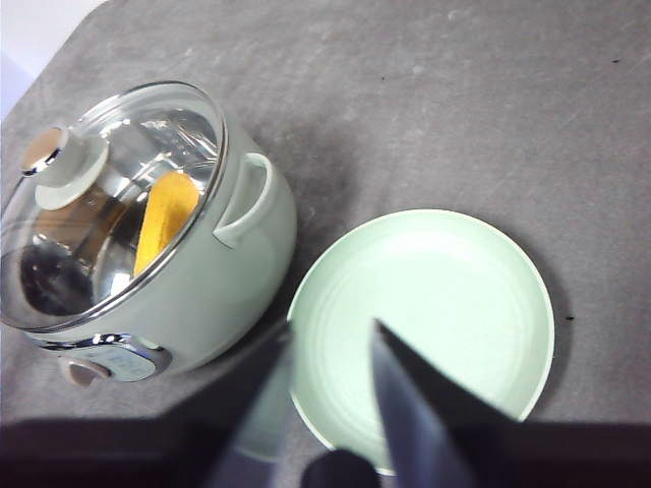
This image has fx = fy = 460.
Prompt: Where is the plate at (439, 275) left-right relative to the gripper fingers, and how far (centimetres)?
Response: Right 8.5 centimetres.

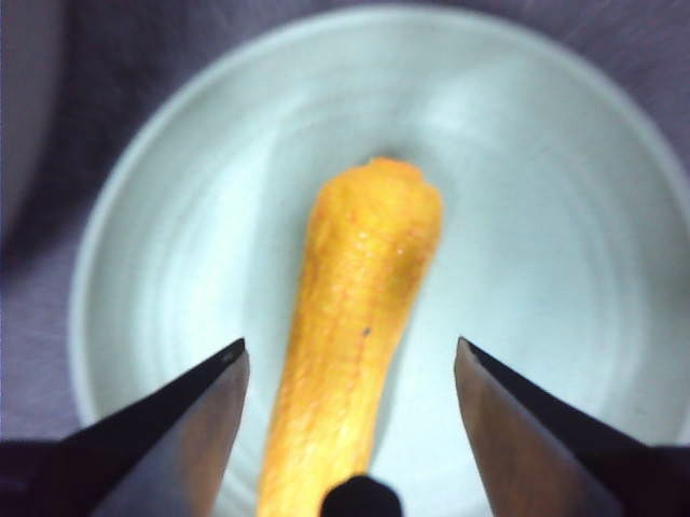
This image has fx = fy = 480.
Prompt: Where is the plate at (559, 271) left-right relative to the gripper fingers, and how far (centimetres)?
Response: Right 7.4 centimetres.

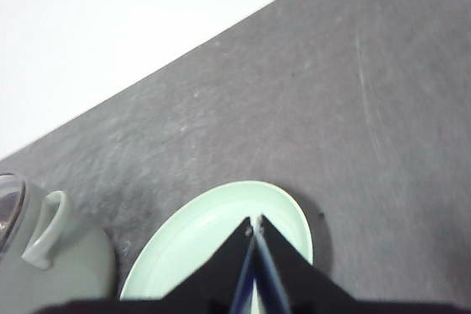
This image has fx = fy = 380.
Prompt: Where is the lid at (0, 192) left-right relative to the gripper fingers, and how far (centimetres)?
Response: Left 28.9 centimetres.

